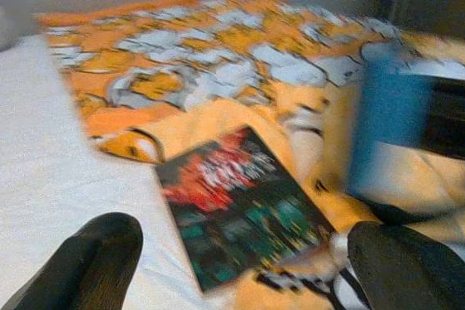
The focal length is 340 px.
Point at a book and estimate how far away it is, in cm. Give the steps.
Pixel: (242, 213)
Opposite edges: (178, 228), (296, 181)
Size in pixels = √((296 − 178)² + (228 − 181)²) = 127 px
Physical size ≈ 13.7 cm
Distance = focal length × physical size ÷ size in pixels = 340 × 13.7 ÷ 127 = 36.7 cm
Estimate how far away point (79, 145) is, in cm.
51.6
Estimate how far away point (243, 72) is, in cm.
66.4
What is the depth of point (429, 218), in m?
0.272
